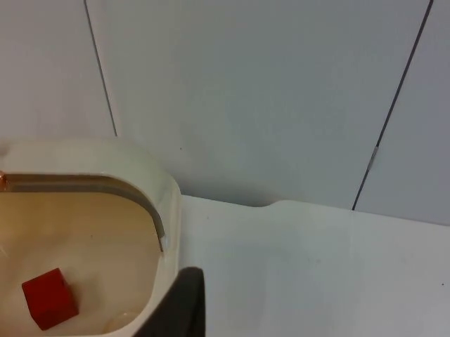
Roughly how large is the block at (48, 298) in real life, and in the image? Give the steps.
Actual size ~ 6.8 cm
Opposite edges: (38, 276), (60, 323)
Size in pixels = sqrt((60 - 38)**2 + (323 - 276)**2) = 52 px
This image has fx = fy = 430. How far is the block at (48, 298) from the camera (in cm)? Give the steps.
Distance from the camera = focal length * actual size / size in pixels = 430 * 6.8 / 52 = 56.2 cm
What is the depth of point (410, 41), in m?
0.487
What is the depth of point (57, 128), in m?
0.723
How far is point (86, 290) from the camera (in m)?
0.604
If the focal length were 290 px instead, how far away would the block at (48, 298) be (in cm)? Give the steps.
Distance from the camera = focal length * actual size / size in pixels = 290 * 6.8 / 52 = 37.9 cm
